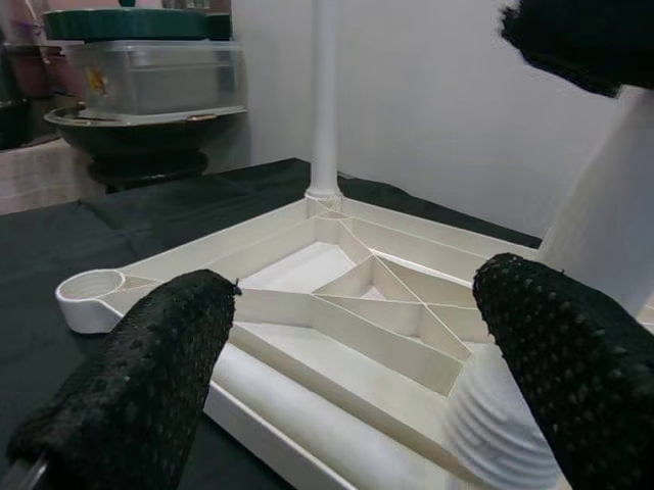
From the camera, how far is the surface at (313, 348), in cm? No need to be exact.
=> The photo places the surface at (313, 348) at a depth of 33cm.
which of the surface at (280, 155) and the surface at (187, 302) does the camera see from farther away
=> Ranking the surface at (280, 155) and the surface at (187, 302) by depth, the farther comes out as the surface at (280, 155).
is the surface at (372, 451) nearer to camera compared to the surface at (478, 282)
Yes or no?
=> no
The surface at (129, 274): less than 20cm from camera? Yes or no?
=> no
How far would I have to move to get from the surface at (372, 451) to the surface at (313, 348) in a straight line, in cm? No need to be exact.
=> Taking depth into account, the surface at (372, 451) and the surface at (313, 348) are 13cm apart.
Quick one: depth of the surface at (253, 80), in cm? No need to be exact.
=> The range from the camera to the surface at (253, 80) is 92cm.
